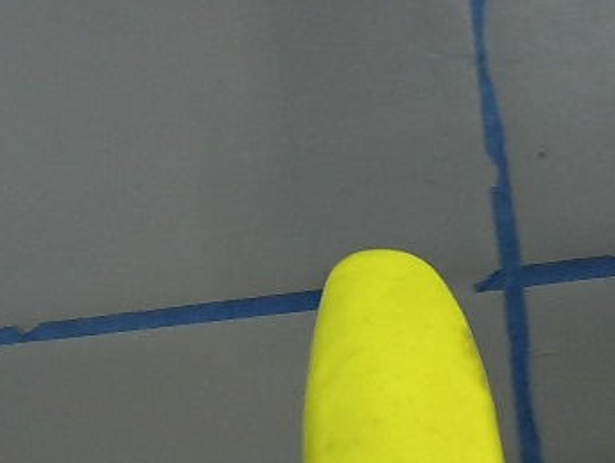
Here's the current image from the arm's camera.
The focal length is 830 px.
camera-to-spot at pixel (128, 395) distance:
43.7 cm
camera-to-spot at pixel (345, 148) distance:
42.8 cm
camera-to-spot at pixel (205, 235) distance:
44.3 cm
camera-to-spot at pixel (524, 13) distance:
41.2 cm
